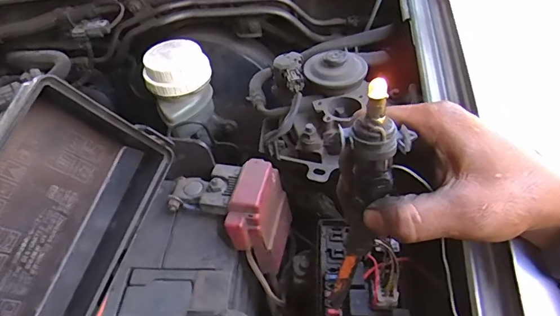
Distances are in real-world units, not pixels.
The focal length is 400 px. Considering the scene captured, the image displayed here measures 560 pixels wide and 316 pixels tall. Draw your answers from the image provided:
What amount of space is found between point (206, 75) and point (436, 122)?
35.3cm

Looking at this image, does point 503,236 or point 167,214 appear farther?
point 167,214

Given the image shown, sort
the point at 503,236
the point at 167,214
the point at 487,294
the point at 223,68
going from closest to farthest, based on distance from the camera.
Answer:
1. the point at 503,236
2. the point at 487,294
3. the point at 167,214
4. the point at 223,68

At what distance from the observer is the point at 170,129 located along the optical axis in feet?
1.633

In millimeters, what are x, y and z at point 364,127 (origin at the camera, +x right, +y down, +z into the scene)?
(46, -16, 216)

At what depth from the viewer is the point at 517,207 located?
0.214 m

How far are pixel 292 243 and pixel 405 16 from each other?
297 mm

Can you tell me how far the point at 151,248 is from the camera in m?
0.364

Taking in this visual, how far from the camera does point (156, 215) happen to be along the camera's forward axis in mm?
389

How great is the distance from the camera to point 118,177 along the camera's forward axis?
0.859 feet

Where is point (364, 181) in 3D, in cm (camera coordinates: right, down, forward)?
(5.0, 1.4, 23.5)

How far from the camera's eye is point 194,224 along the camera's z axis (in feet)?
1.238

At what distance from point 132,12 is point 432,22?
382 mm

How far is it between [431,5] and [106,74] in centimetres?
53.9

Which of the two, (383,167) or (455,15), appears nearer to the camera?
(383,167)

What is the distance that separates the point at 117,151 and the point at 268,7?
1.150 ft

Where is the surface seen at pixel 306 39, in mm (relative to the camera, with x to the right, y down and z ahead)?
(39, -172, 579)

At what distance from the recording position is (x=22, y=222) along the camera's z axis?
0.224m

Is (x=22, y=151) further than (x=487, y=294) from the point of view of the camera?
No

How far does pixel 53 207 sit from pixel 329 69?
0.274m

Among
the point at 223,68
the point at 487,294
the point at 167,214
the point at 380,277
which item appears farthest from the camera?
the point at 223,68

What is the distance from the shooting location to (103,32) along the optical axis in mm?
514

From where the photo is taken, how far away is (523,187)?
0.713 feet
